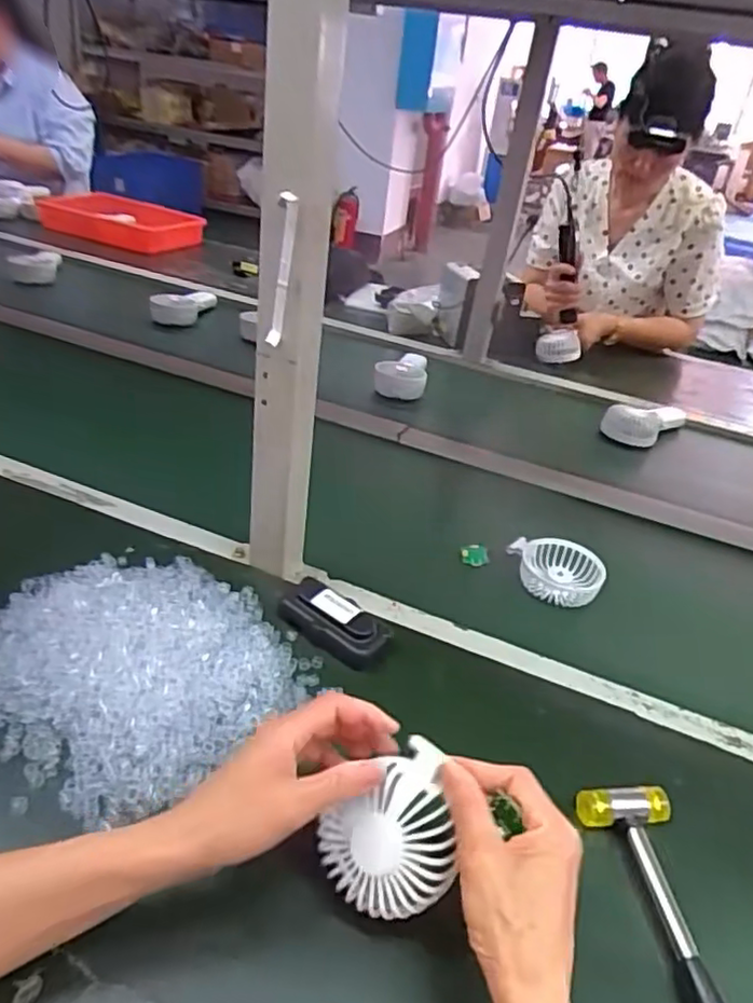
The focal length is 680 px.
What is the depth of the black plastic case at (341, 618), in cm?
61.4
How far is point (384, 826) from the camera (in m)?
0.405
